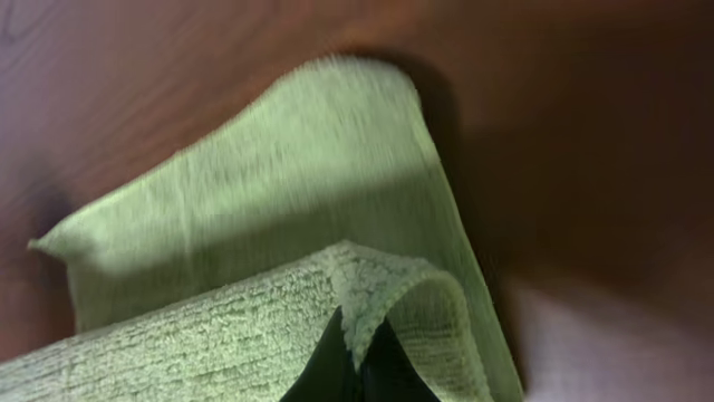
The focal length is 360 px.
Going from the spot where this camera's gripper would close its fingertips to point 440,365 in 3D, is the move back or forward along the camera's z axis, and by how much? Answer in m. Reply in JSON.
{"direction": "forward", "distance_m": 0.031}

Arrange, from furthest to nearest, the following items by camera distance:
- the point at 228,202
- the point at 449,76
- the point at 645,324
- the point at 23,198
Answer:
the point at 23,198 > the point at 228,202 > the point at 449,76 > the point at 645,324

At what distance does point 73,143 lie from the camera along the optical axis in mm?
282

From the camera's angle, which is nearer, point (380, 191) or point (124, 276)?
point (380, 191)

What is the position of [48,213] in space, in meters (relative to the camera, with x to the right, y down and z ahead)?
(-0.257, 0.012, 0.301)

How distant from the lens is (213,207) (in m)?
0.194

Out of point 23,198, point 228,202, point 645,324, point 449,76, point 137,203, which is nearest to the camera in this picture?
point 645,324

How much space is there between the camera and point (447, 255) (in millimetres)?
132

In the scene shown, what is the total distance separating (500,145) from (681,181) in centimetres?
5.0

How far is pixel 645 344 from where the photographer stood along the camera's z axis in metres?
0.106

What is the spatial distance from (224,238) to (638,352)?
176 mm

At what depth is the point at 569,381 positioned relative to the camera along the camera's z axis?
0.377 ft

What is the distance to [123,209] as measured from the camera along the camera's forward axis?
0.780 feet

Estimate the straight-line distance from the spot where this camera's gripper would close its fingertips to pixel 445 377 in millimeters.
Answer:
52

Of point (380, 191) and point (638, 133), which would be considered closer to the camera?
point (638, 133)

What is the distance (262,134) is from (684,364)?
0.175 m

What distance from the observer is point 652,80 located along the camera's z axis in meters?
0.105

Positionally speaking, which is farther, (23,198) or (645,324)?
(23,198)

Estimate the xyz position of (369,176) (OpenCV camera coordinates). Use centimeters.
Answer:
(0.7, -0.9, 14.8)

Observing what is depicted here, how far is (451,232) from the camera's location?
0.132m

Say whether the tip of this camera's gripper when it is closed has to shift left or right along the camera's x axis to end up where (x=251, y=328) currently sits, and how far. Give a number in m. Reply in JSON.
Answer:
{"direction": "left", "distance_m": 0.045}

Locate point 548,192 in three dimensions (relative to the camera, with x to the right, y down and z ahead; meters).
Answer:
(0.064, -0.002, 0.118)

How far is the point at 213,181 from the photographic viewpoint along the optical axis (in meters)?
0.195

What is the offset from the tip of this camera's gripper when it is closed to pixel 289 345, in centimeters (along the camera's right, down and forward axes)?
(-2.7, 2.8, 6.0)

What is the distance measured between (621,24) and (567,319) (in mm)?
93

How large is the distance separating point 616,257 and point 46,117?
0.405 metres

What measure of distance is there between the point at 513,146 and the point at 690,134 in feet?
0.150
